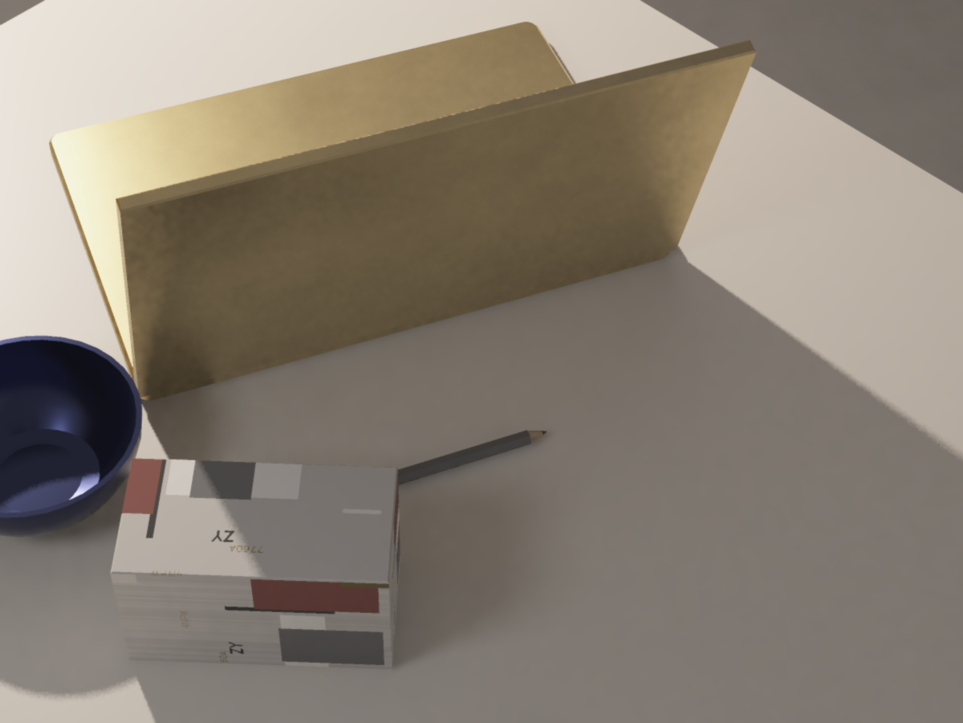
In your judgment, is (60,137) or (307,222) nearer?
(307,222)

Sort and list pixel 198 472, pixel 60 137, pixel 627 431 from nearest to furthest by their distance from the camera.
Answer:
1. pixel 198 472
2. pixel 627 431
3. pixel 60 137

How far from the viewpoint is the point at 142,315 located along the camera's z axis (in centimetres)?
97.3

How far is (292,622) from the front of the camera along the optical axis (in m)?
0.926

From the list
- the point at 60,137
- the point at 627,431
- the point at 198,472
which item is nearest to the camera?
the point at 198,472

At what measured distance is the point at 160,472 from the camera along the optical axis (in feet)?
3.077

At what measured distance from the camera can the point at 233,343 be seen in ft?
3.400

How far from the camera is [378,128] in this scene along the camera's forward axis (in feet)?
3.907

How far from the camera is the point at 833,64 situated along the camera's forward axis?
243.4 cm

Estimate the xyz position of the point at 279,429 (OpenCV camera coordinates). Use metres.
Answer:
(-0.108, 0.036, 1.052)

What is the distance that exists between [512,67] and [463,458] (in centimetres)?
30.7

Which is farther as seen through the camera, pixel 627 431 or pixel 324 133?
pixel 324 133

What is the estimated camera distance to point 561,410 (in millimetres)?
1064

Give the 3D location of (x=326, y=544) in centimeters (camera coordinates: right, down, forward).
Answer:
(-7.2, 8.5, 91.2)

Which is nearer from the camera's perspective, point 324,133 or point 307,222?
point 307,222

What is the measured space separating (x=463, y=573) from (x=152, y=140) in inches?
14.10

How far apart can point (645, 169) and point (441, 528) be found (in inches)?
8.48

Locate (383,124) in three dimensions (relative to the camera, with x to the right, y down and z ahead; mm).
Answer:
(-59, -144, 1193)

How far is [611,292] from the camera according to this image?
1.121 meters

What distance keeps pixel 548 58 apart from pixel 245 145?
20.1 cm

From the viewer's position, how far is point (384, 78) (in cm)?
122.1

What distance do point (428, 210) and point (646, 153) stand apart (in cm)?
11.9

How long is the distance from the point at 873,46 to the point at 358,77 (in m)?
1.378
